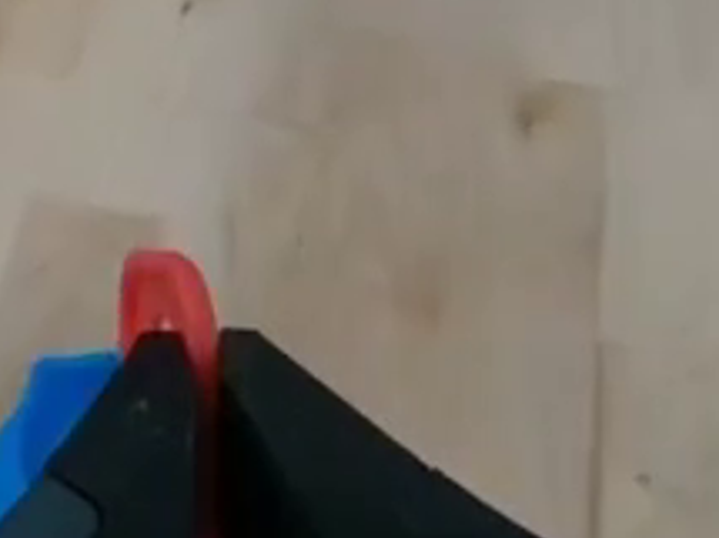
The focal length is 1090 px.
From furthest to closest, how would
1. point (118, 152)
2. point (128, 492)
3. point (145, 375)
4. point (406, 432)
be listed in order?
point (118, 152) → point (406, 432) → point (145, 375) → point (128, 492)

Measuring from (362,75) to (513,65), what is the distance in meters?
0.05

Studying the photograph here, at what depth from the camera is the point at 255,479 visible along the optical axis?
0.276ft

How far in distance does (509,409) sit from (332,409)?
25.7 centimetres

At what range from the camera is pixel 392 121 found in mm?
387

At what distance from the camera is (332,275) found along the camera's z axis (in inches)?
14.04

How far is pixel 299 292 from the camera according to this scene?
0.35 m

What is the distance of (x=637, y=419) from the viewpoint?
342mm

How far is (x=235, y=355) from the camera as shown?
0.325 ft

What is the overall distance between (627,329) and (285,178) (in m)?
0.12

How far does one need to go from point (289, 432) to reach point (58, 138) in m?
0.31

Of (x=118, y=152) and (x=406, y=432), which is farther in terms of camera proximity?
(x=118, y=152)

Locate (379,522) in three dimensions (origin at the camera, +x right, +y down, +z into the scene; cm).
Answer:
(0.1, 1.6, 6.9)

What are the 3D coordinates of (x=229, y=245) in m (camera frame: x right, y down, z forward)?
(-0.044, -0.008, 0.359)

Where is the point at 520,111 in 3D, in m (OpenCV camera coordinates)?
(0.053, -0.054, 0.392)

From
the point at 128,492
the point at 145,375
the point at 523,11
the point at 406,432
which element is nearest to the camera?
the point at 128,492

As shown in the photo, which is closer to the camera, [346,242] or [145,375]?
[145,375]

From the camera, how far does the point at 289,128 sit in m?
0.38

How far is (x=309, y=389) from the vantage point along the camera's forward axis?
0.09 m

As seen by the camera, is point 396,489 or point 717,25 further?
point 717,25

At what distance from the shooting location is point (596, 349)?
13.85 inches
